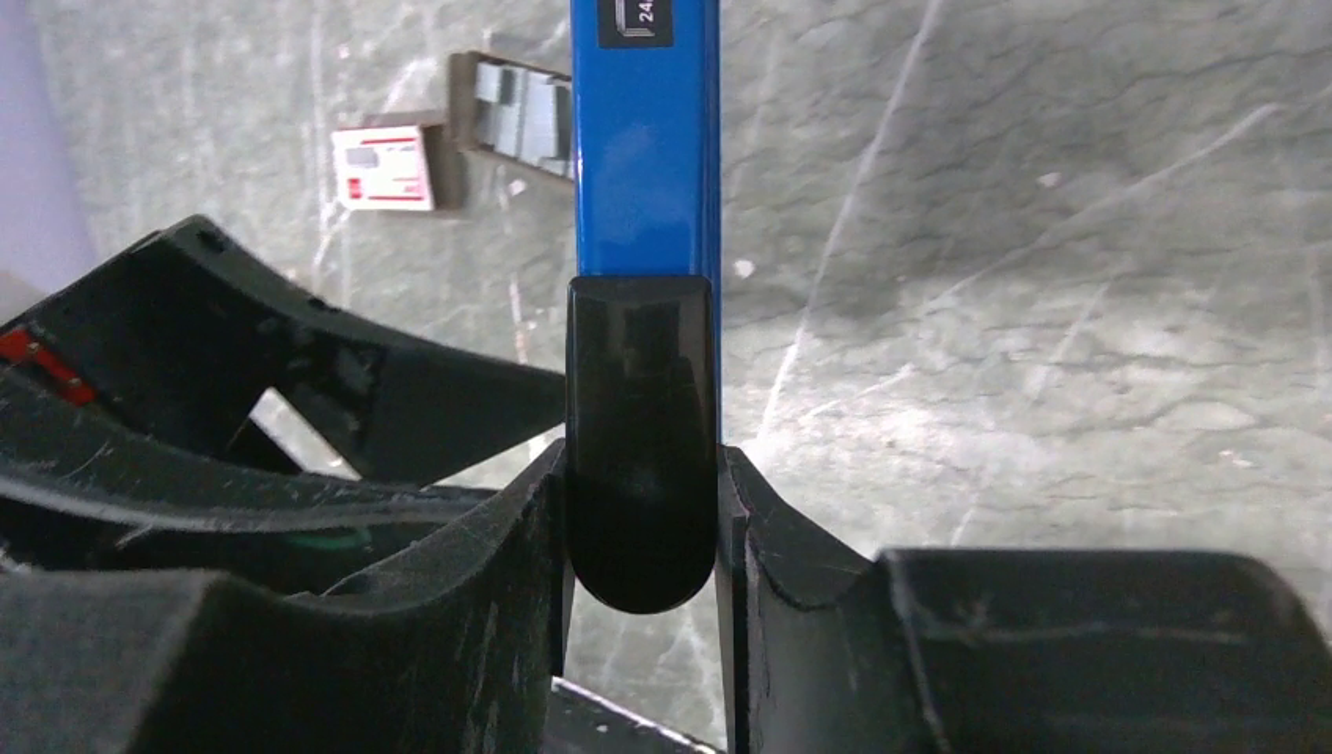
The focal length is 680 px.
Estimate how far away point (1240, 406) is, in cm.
17.4
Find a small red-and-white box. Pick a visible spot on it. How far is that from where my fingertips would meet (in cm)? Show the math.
Where the fingertips would meet: pixel (652, 459), depth ≈ 14.9 cm
Small red-and-white box: pixel (380, 164), depth ≈ 31.3 cm
Forward = object depth − fingertip depth = 31.3 − 14.9 = 16.4 cm
Right of the fingertips ≈ -13.2 cm
Down from the fingertips ≈ -11.5 cm
Total distance = √(forward² + right² + down²) = √(16.4² + (-13.2)² + (-11.5)²) = 24.0 cm
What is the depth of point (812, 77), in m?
0.211
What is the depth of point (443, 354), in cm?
19.9
